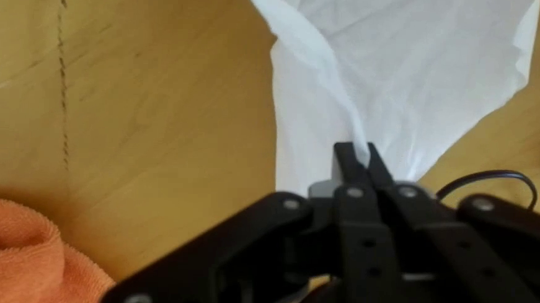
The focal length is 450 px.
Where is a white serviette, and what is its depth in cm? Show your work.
Position in the image: (416, 18)
Edge pixels: (272, 47), (537, 18)
Size in pixels = sqrt((537 - 272)^2 + (47 - 18)^2) = 267 px
Actual size ≈ 14.6 cm
Distance = focal length * actual size / size in pixels = 450 * 14.6 / 267 = 24.6 cm
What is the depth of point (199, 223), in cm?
27.1
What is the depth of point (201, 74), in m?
0.235
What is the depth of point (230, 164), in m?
0.259
